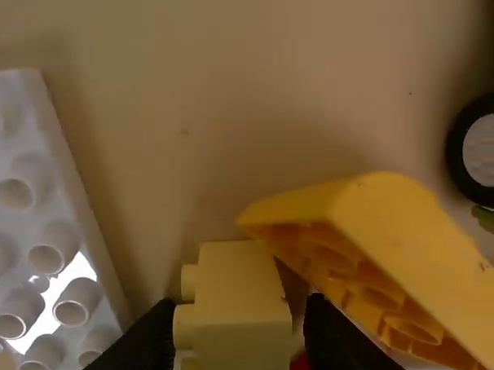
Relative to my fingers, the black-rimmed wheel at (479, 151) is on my right.
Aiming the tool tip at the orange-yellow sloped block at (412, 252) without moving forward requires 3 cm to the right and 4 cm up.
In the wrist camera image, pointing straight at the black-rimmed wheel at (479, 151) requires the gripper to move up.
